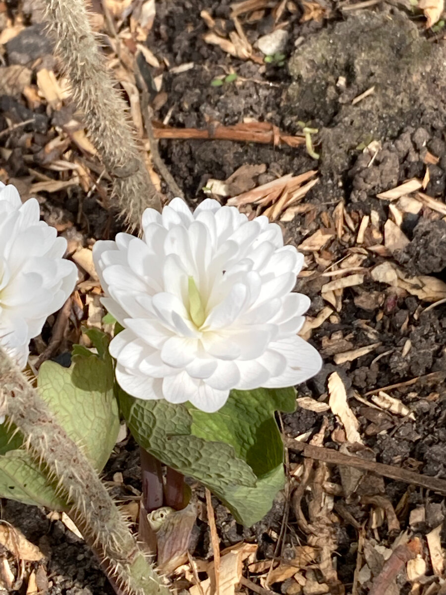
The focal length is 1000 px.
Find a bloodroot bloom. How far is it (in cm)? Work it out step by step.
Position in the image: (205, 305)
Edges: (96, 243), (315, 373)
Span in the image = √((315 − 96)² + (373 − 243)²) = 255 px
Actual span ≈ 5.2 cm
Distance = focal length × actual span / span in the image = 1000 × 5.2 / 255 = 20.4 cm
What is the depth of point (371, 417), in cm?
28.4
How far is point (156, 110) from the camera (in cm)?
36.3
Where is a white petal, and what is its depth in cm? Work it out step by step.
Position in the image: (295, 362)
Edges: (276, 387), (308, 343)
Span in the image = √((308 − 276)² + (387 − 343)²) = 54 px
Actual span ≈ 1.1 cm
Distance = focal length × actual span / span in the image = 1000 × 1.1 / 54 = 20.4 cm
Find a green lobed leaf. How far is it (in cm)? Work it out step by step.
Position in the image: (219, 445)
Edges: (122, 409), (282, 467)
Span in the image = √((282 − 122)² + (467 − 409)²) = 170 px
Actual span ≈ 3.7 cm
Distance = focal length × actual span / span in the image = 1000 × 3.7 / 170 = 21.8 cm
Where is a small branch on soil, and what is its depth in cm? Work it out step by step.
Position in the image: (232, 134)
Edges: (154, 130), (304, 137)
Span in the image = √((304 − 154)² + (137 − 130)²) = 150 px
Actual span ≈ 5.2 cm
Distance = focal length × actual span / span in the image = 1000 × 5.2 / 150 = 34.7 cm
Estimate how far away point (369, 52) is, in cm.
34.7
